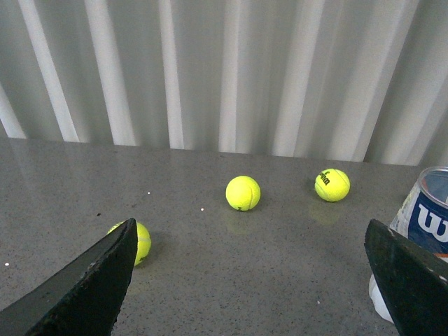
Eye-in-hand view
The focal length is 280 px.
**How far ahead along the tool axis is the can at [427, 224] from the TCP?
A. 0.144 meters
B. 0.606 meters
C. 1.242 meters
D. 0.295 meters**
A

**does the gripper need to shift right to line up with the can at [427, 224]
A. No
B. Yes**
B

